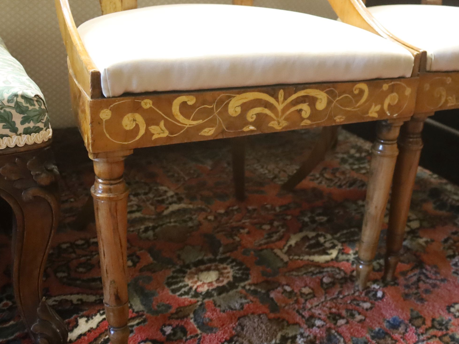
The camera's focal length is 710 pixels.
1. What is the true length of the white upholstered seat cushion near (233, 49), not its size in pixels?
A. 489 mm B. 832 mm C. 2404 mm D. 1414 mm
A.
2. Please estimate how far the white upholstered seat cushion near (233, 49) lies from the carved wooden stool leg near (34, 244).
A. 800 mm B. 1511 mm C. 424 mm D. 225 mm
C.
